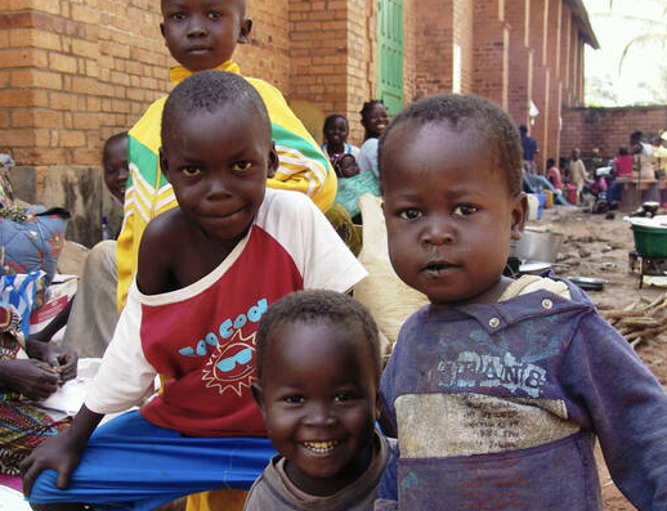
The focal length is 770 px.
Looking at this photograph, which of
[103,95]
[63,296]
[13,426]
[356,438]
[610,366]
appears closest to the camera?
[610,366]

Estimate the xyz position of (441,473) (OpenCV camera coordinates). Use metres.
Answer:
(0.20, 0.40, 1.41)

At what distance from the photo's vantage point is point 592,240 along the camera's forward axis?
12.6m

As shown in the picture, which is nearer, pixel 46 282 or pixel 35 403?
pixel 35 403

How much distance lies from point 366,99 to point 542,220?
24.4 feet

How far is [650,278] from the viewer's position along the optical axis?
8786mm

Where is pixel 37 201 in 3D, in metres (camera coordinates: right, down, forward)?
(-1.84, -0.34, 4.73)

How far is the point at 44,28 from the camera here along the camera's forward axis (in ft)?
15.3

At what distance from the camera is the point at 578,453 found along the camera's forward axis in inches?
55.3

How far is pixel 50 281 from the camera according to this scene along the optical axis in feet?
13.5

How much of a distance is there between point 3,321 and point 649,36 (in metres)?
36.9

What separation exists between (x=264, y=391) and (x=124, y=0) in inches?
201

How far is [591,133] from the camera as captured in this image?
2932cm

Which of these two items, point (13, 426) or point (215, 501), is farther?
point (13, 426)

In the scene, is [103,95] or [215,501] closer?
[215,501]

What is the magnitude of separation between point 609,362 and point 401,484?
45cm

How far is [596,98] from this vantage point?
257 feet

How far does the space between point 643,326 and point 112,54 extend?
456 cm

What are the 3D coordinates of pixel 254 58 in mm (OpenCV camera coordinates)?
(-827, -2053, 8045)

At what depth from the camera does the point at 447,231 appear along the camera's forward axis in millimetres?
1355

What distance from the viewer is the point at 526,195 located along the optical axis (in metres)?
1.48

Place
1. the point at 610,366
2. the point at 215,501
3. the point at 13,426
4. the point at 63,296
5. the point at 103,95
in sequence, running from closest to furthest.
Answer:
the point at 610,366 < the point at 215,501 < the point at 13,426 < the point at 63,296 < the point at 103,95

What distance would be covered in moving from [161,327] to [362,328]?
0.48 metres
